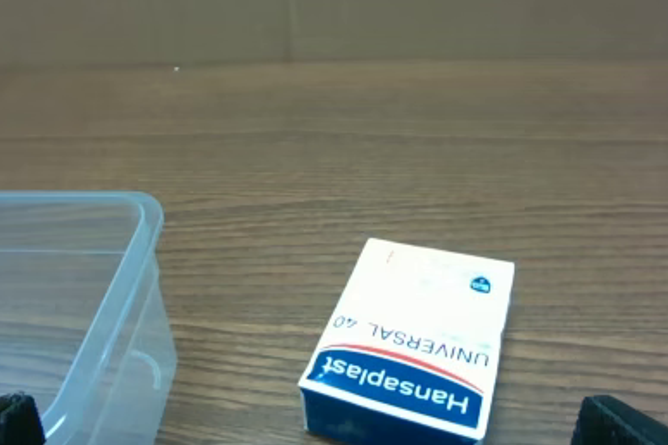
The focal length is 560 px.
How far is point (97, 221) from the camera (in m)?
0.258
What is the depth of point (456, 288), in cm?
28.0
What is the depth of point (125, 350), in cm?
22.0
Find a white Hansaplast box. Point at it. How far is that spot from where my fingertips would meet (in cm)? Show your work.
Where the fingertips would meet: at (297, 427), depth ≈ 9.5 cm
White Hansaplast box: at (397, 382), depth ≈ 24.1 cm
Forward = object depth − fingertip depth = 24.1 − 9.5 = 14.6 cm
Right of the fingertips ≈ 4.3 cm
Down from the fingertips ≈ 3.4 cm
Total distance = √(forward² + right² + down²) = √(14.6² + 4.3² + 3.4²) = 15.6 cm
